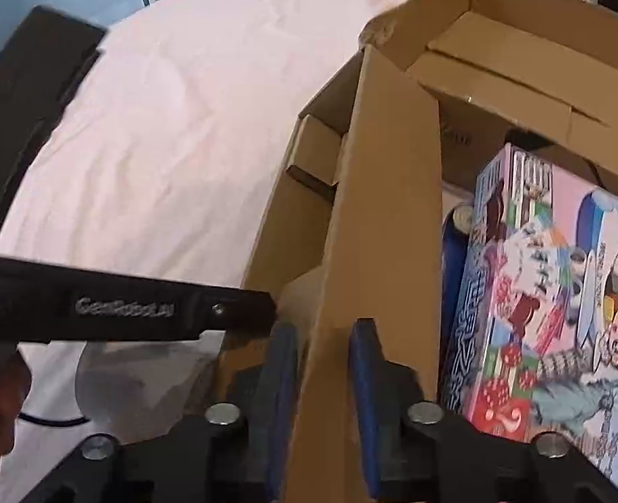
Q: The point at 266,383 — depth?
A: The camera sees the point at 266,383 at a depth of 93 mm.
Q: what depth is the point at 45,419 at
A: Measured from the camera, the point at 45,419 is 218 mm away.
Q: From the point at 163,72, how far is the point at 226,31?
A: Measured in 3D, the distance from the point at 163,72 to the point at 226,31 is 115 mm.
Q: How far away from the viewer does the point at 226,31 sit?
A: The point at 226,31 is at a depth of 490 mm.
